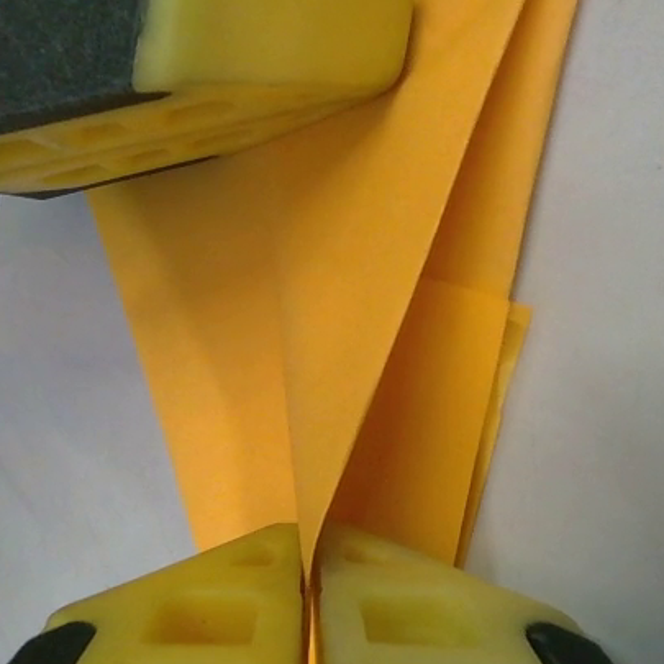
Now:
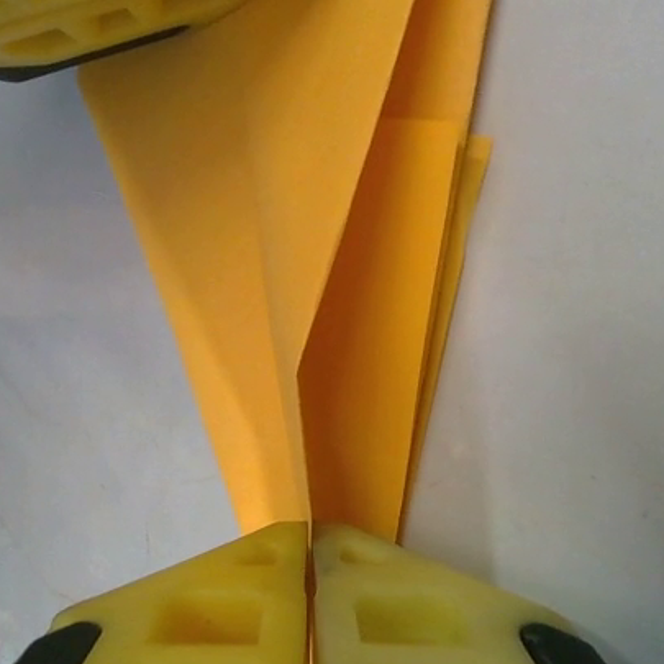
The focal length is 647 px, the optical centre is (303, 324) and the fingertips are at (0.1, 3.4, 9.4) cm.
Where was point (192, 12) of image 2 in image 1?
[220, 147]
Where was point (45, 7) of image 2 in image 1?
[87, 151]
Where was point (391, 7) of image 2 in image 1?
[432, 172]
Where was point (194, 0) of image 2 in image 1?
[224, 140]
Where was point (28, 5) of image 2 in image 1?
[72, 150]
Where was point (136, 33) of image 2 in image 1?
[165, 163]
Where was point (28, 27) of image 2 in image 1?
[69, 164]
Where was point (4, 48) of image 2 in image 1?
[42, 179]
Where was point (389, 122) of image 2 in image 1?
[429, 283]
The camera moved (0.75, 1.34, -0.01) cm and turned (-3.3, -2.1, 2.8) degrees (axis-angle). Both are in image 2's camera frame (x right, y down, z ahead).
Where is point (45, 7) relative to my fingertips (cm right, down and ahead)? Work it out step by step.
In image 1: (87, 151)
Lens distortion: small
Corrected for the turn = (87, 151) rotated by (3.3, 2.1, -2.8) degrees = (101, 123)
Disparity in y = 123 - 7 = 116 px
Pixels from centre = 123 - 324 = -201 px
Depth = (focal length * move down - pixels from centre * move ahead) / disparity = (647 * 1.34 - (-201) * (-0.01)) / 116 = (866.98 - 2.01) / 116 = 864.97 / 116 = 7.5 cm
Right of the camera = (x - centre x) * depth / focal length = (45 - 303) * 7.5 / 647 = -3.0 cm
Down from the camera = (y - centre y) * depth / focal length = (7 - 324) * 7.5 / 647 = -3.7 cm
Offset = (right, down, depth) - fingertips = (-3.0, -3.7, 7.5) - (0.1, 3.4, 9.4) = (-3.1, -7.1, -1.9) cm
Between the fingers? no
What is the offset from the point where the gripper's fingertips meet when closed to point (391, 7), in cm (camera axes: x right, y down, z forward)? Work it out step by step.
In image 1: (432, 172)
Lens distortion: small
Corrected for the turn = (432, 172) rotated by (3.3, 2.1, -2.8) degrees = (450, 124)
Disparity in y = 124 - 7 = 117 px
Pixels from centre = 124 - 324 = -200 px
Depth = (focal length * move down - pixels from centre * move ahead) / disparity = (647 * 1.34 - (-200) * (-0.01)) / 117 = (866.98 - 2) / 117 = 864.98 / 117 = 7.4 cm
Right of the camera = (x - centre x) * depth / focal length = (391 - 303) * 7.4 / 647 = 1.0 cm
Down from the camera = (y - centre y) * depth / focal length = (7 - 324) * 7.4 / 647 = -3.6 cm
Offset = (right, down, depth) - fingertips = (1.0, -3.6, 7.4) - (0.1, 3.4, 9.4) = (0.9, -7.0, -2.0) cm
Between the fingers? no
